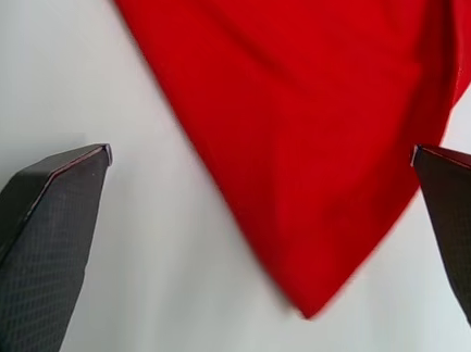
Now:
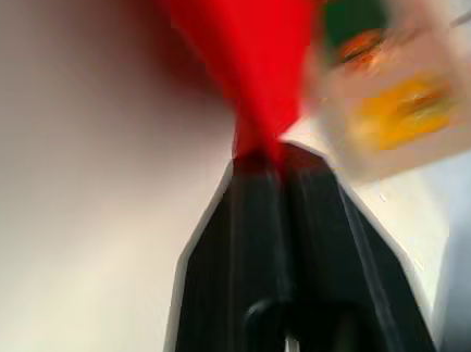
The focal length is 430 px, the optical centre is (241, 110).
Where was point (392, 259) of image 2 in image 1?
on the gripper
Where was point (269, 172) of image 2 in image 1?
on the gripper
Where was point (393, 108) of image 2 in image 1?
out of view
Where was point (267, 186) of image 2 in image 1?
on the gripper
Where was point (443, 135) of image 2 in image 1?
out of view
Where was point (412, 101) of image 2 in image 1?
out of view
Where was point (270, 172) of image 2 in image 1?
on the gripper
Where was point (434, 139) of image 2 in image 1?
out of view
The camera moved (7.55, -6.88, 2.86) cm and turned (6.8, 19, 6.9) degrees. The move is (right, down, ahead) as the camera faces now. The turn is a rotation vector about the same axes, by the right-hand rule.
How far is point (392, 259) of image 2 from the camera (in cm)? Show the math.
In image 1: it moves with the camera, so can't triangulate
Estimated depth: about 6.4 cm
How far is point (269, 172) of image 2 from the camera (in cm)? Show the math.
In image 1: it moves with the camera, so can't triangulate
Estimated depth: about 7.5 cm
